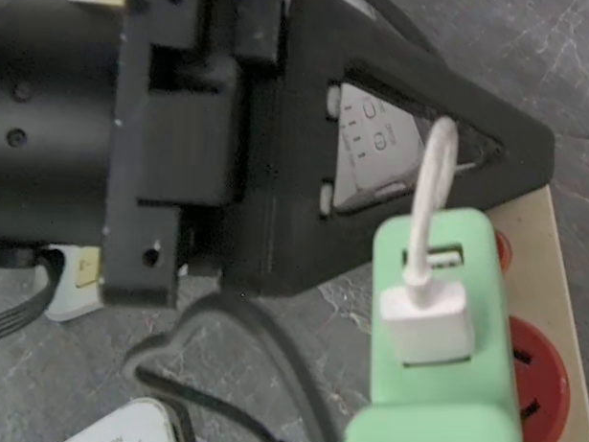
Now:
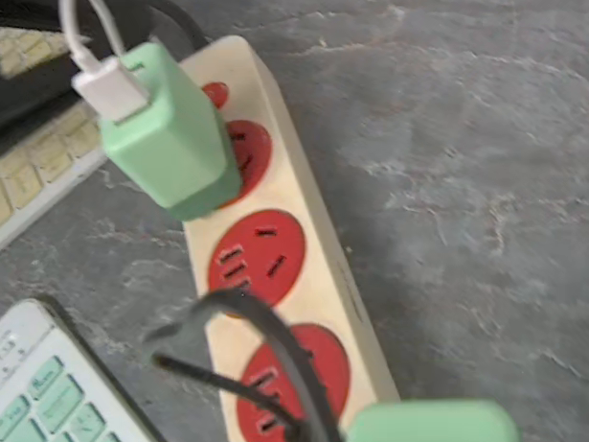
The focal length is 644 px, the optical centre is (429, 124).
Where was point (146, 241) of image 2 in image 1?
[324, 391]
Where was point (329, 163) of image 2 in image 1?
out of view
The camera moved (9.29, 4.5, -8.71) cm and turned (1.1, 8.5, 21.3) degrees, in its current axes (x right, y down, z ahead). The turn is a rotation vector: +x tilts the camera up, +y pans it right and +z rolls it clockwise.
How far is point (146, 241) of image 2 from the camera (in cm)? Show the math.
Match in image 1: (324, 391)
Lens distortion: small, but non-square pixels can throw off triangulation
Estimated depth: about 27.9 cm
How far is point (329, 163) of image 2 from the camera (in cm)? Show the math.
Match in image 1: out of view, so can't triangulate
Estimated depth: about 27.2 cm
